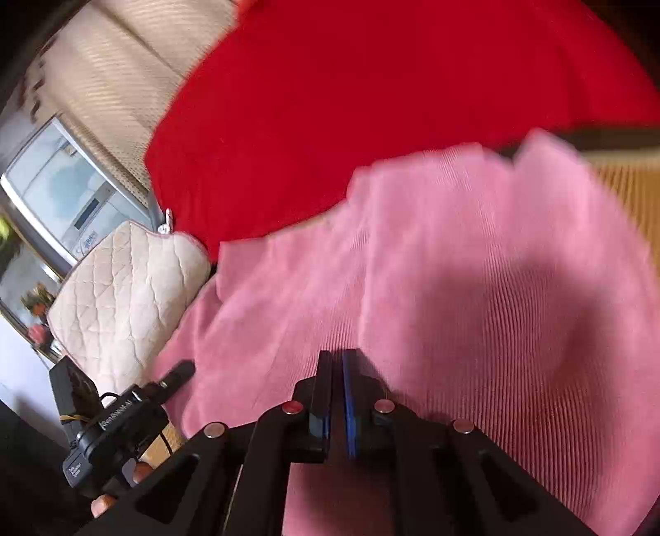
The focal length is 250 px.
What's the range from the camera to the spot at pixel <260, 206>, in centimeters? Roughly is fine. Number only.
45

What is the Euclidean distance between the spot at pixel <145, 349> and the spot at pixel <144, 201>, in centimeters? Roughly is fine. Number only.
103

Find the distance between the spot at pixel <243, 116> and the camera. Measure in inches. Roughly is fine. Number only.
15

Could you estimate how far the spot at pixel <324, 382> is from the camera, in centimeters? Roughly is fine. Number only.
9

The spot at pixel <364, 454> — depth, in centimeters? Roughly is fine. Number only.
6

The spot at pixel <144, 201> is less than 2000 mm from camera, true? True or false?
true

